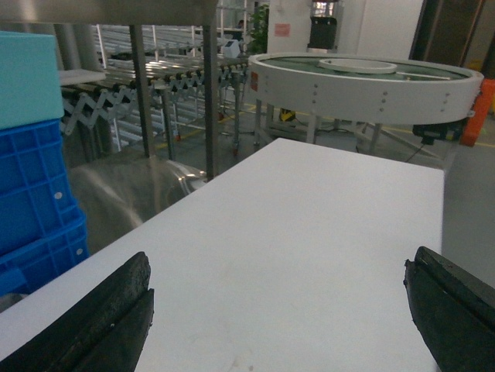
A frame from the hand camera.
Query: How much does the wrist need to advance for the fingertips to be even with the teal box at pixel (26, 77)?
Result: 0.323 m
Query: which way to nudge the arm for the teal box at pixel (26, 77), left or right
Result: left
